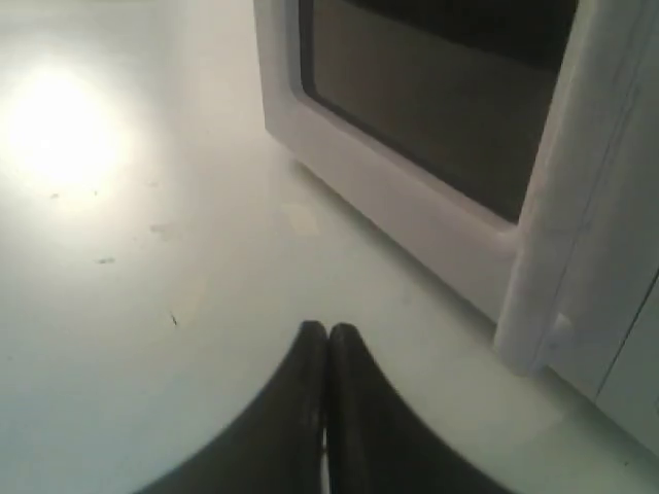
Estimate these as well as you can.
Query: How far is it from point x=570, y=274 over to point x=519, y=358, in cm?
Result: 6.2 centimetres
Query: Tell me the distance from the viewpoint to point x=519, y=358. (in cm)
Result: 25.5 centimetres
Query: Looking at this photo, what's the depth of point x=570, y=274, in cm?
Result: 21.4 centimetres
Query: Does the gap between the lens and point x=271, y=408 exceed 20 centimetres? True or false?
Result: false
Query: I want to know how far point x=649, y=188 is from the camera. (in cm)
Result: 17.1 centimetres
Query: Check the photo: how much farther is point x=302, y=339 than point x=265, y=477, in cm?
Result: 4.2 centimetres
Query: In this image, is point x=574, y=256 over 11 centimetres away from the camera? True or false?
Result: true
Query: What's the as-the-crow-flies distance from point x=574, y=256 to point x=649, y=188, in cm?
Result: 4.5 centimetres
